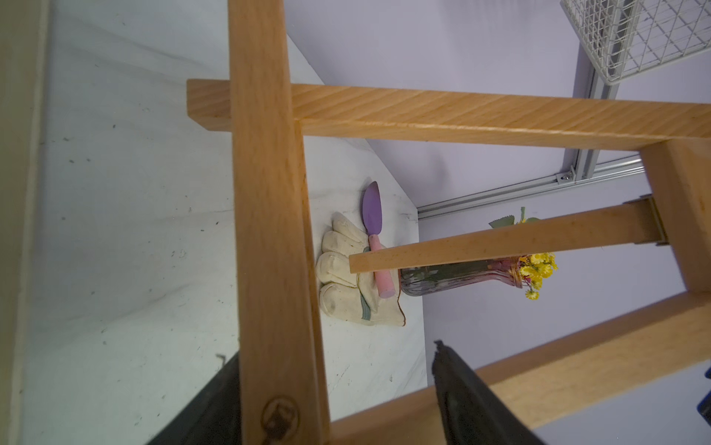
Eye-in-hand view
[request] The purple trowel — left of the gripper or not? True or false?
[reply] false
[request] How much further along its pointing direction must the tool tip go to reach the level of the purple trowel, in cm?
[reply] Still 37.0 cm.
[request] How far is the soiled glove from where the fingertips are, in cm?
[reply] The gap is 25.1 cm.
